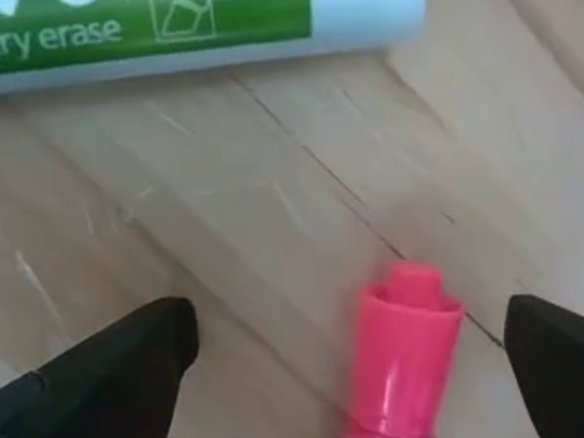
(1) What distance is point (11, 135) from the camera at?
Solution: 9.2cm.
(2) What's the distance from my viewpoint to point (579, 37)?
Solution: 10.1cm.
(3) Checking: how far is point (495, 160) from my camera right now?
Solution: 10.3cm.
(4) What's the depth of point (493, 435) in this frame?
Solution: 10.8cm.
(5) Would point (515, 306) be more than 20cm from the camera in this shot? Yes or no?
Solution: No.
